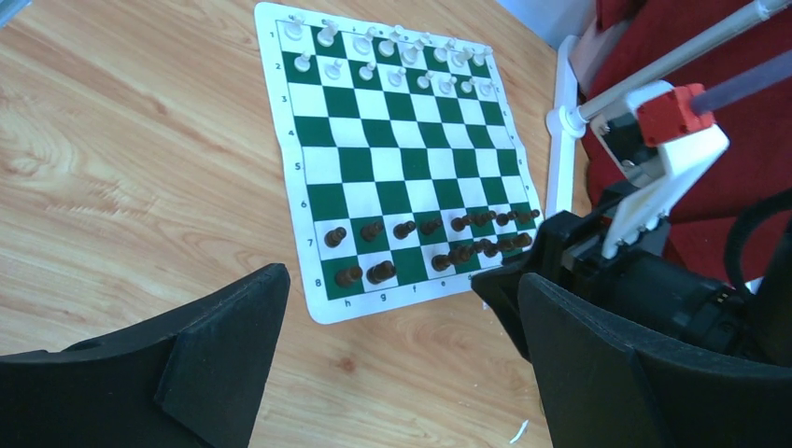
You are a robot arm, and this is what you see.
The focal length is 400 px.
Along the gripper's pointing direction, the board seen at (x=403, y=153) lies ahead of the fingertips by 270 mm.
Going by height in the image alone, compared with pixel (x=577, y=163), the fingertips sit lower.
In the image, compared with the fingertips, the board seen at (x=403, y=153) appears higher.
